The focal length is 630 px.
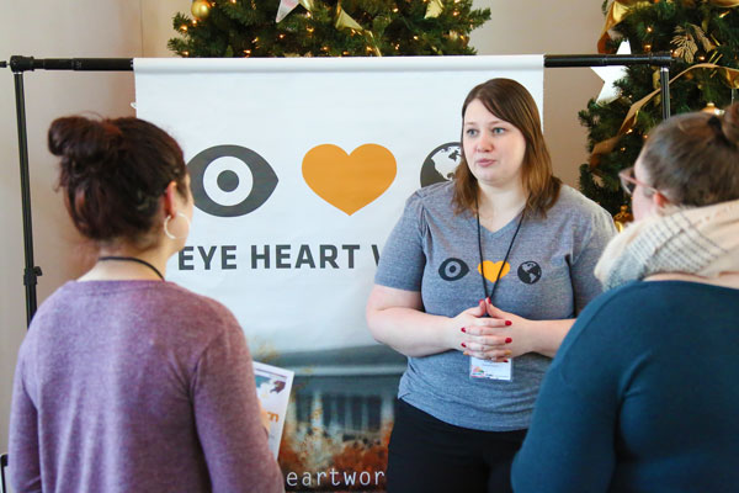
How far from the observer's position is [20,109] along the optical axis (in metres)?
1.90

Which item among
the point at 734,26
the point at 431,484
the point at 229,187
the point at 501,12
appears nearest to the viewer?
the point at 431,484

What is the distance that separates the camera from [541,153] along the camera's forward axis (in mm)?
1645

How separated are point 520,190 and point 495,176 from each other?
0.26ft

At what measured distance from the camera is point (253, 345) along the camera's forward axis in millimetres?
2113

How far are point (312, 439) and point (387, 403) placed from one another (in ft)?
0.92

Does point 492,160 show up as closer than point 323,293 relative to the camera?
Yes

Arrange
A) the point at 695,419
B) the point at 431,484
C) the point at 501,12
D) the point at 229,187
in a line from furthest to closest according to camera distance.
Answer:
the point at 501,12, the point at 229,187, the point at 431,484, the point at 695,419

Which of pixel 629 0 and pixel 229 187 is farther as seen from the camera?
pixel 629 0

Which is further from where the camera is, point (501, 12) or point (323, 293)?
point (501, 12)

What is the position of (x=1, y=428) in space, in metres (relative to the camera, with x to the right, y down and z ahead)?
(-1.30, 0.64, 2.23)

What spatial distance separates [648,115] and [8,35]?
2.37m

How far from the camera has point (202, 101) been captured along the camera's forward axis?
208cm

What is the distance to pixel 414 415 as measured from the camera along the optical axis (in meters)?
1.61

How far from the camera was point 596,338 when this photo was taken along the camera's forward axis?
841mm

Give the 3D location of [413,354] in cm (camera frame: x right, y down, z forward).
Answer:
(12, 28, 166)

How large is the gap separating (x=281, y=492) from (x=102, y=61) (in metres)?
1.51

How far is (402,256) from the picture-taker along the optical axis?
168 centimetres

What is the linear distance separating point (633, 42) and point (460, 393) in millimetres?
1807

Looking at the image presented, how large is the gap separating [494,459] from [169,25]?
9.25ft

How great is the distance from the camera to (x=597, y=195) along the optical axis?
107 inches

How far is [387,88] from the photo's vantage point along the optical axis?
2090mm

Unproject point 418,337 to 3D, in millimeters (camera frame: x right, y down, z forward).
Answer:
(124, 230, 1602)
